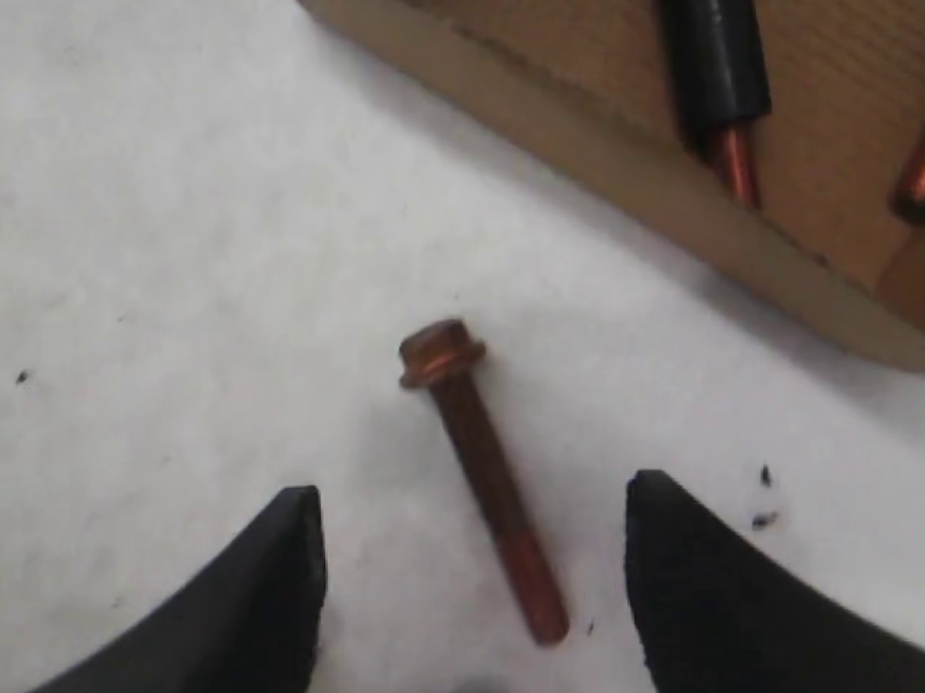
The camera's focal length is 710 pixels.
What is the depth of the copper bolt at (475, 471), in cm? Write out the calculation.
Physical size ≈ 7.2 cm
Edge pixels: (430, 325), (519, 609)
Size in pixels = √((519 - 430)² + (609 - 325)²) = 298 px
Distance = focal length · physical size / size in pixels = 710 · 7.2 / 298 = 17.2 cm
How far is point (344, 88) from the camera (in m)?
0.162
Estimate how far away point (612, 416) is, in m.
0.169
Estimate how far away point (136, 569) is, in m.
0.166
